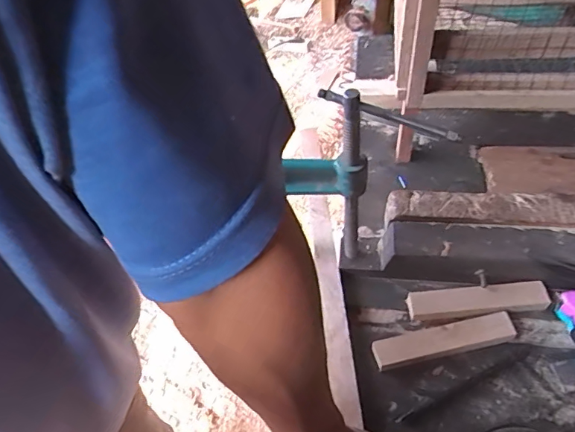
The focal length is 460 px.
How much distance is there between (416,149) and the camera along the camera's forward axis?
1.995ft

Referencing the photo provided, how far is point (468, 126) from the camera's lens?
2.005ft

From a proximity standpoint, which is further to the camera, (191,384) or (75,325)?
(191,384)

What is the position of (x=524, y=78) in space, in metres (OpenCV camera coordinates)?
(0.250, -0.145, 0.484)

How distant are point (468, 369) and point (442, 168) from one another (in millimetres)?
260

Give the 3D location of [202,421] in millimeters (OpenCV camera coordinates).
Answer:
(-202, 492, 1096)

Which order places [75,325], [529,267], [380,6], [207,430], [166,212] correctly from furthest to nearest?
1. [380,6]
2. [207,430]
3. [529,267]
4. [75,325]
5. [166,212]

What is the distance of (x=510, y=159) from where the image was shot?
23.06 inches

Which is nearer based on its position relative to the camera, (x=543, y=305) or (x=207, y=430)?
(x=543, y=305)

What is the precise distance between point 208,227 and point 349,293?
1.079 ft

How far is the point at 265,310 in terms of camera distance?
0.22 metres

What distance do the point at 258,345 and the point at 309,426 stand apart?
9.6 cm

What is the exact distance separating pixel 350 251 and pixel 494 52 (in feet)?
0.82

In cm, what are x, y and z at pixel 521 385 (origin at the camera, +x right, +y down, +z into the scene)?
(21.5, 15.6, 42.1)

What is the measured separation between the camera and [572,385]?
41.4 cm

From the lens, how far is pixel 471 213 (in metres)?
0.47

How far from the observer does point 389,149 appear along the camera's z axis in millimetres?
620

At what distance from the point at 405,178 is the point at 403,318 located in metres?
0.19

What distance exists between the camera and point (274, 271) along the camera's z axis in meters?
0.21

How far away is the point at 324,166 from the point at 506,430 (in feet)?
0.91

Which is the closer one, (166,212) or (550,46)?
(166,212)

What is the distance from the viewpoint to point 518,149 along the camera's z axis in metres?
0.59

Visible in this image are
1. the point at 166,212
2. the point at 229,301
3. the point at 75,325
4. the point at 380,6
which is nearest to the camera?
the point at 166,212
